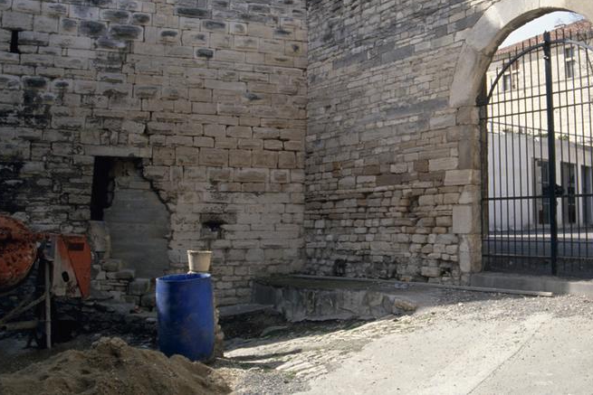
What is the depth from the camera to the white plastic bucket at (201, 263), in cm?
603.5
